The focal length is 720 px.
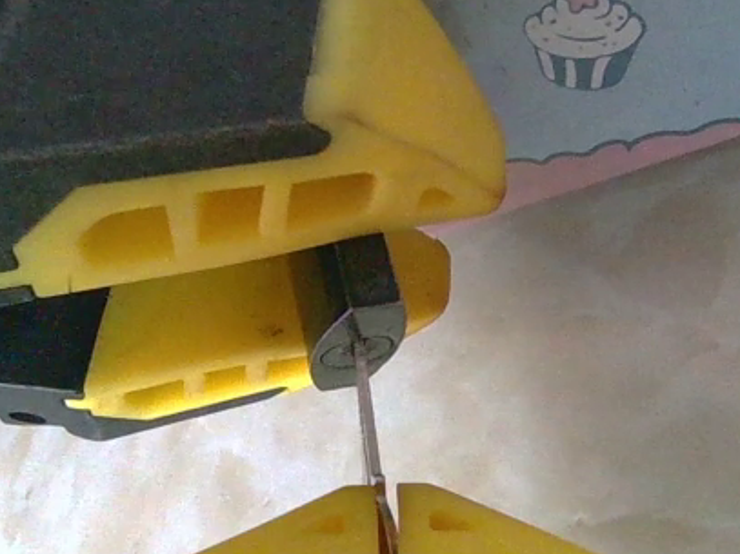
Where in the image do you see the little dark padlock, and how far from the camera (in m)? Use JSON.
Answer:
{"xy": [360, 304], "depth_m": 0.101}

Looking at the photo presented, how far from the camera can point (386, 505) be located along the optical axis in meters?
0.084

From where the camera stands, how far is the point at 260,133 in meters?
0.076

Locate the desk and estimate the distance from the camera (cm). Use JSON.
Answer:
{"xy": [739, 411], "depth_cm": 11.1}

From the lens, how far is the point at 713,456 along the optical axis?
11.1cm

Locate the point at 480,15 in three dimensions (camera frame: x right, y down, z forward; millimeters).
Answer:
(19, -45, 120)

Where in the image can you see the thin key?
(368, 420)

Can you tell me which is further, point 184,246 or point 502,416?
point 502,416

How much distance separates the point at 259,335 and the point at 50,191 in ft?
0.152

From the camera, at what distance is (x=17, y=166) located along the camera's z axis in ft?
0.222

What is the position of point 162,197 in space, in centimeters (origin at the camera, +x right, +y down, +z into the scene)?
(-2.1, -0.8, 7.4)

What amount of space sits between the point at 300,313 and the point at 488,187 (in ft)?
0.115

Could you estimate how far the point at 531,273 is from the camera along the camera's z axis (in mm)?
154

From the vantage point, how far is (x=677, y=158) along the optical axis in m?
0.141

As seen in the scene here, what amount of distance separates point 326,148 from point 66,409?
6.1 cm

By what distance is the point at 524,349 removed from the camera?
146 millimetres

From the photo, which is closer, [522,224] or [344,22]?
[344,22]

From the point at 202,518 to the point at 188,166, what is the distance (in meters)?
0.146

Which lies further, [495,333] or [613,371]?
[495,333]

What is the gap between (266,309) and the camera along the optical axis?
0.112 meters
